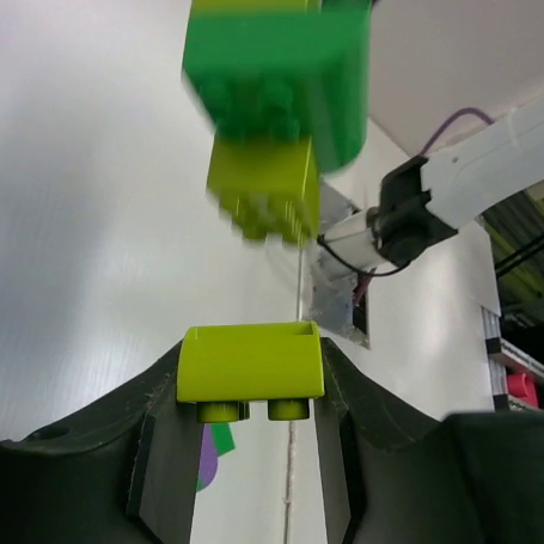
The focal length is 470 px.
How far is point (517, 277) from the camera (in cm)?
365.1
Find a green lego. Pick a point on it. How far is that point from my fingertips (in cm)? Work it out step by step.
Where the fingertips would meet: at (259, 345), depth: about 14.9 cm
Green lego: at (277, 74), depth: about 11.8 cm
Ahead = object depth - fingertip depth = 11.8 - 14.9 = -3.1 cm
Right of the fingertips: about 0.6 cm
Down from the fingertips: about -7.2 cm
Straight-line distance = sqrt(ahead^2 + right^2 + down^2) = sqrt((-3.1)^2 + 0.6^2 + (-7.2)^2) = 7.9 cm
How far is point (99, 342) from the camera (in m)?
0.346
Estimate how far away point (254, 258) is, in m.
0.491
